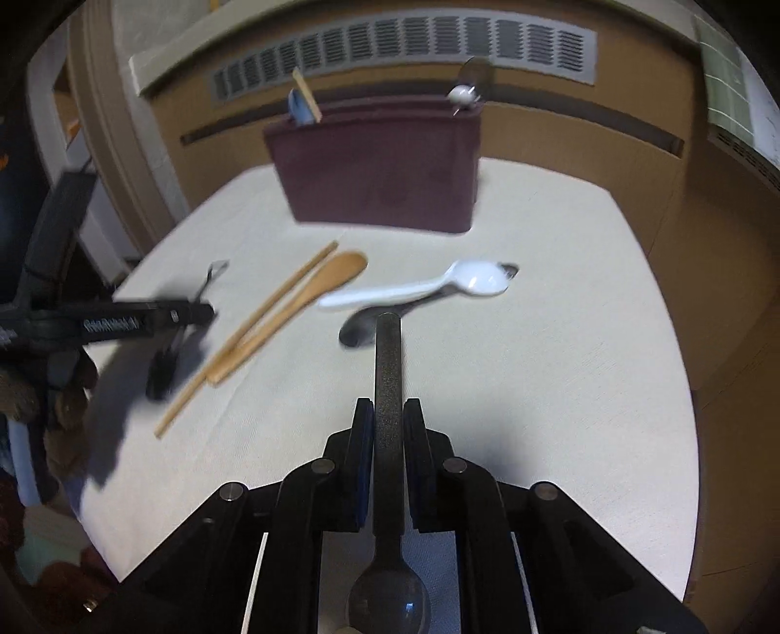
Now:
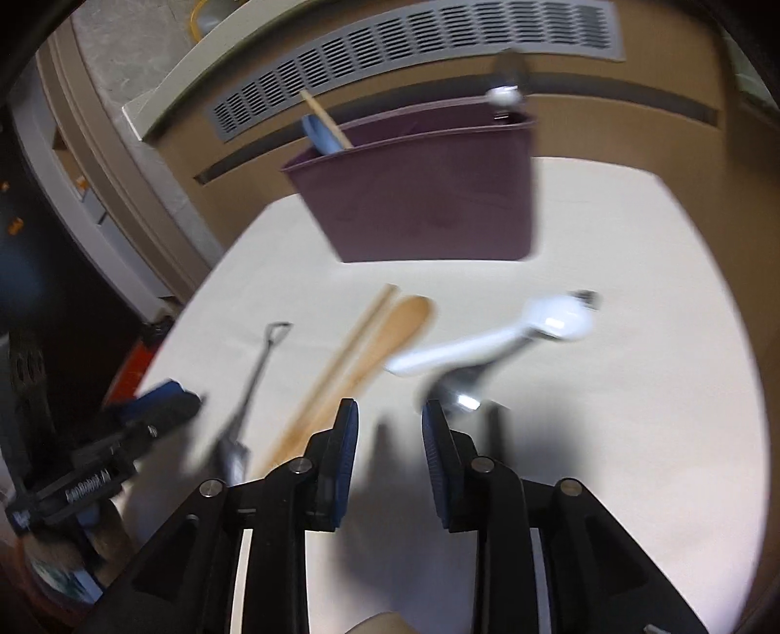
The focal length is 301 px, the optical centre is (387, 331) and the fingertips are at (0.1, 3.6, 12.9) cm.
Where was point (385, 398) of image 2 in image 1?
[311, 329]
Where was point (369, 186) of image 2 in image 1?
[330, 154]
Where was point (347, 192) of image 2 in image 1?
[311, 157]
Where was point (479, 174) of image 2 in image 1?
[424, 153]
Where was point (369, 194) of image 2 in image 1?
[329, 162]
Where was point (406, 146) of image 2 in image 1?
[366, 122]
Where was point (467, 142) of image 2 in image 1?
[417, 124]
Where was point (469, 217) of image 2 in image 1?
[412, 191]
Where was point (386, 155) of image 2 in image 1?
[348, 128]
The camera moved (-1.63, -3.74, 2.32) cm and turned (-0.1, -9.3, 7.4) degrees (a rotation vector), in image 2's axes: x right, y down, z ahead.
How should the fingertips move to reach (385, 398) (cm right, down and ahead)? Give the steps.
In image 1: (311, 329)
Lens distortion: small
Without the rotation = (311, 329) rotated by (0.1, 9.3, -7.4) degrees = (362, 335)
Parallax in y = 335 - 398 = -63 px
Pixels from centre = 335 - 331 = 4 px
Depth = (focal length · move down - pixels from centre · move ahead) / parallax = (301 · (-3.74) - 4 · 2.32) / (-63) = (-1125.74 - 9.28) / (-63) = -1135.02 / (-63) = 18.0 cm
Right of the camera = (x - centre x) · depth / focal length = (385 - 387) · 18.0 / 301 = -0.1 cm
Down from the camera = (y - centre y) · depth / focal length = (398 - 331) · 18.0 / 301 = 4.0 cm
Offset = (right, down, depth) - fingertips = (-0.1, 4.0, 18.0) - (0.1, 3.6, 12.9) = (-0.2, 0.4, 5.1) cm
Between the fingers? no
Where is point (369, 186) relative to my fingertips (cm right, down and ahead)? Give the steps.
In image 1: (330, 154)
Lens distortion: too large to triangulate
Depth by eye ≈ 19.2 cm
Right of the camera ≈ -1.3 cm
Down from the camera ≈ -10.1 cm
Offset = (right, down, depth) - fingertips = (-1.3, -10.1, 19.2) - (0.1, 3.6, 12.9) = (-1.4, -13.7, 6.3) cm
Between the fingers? no
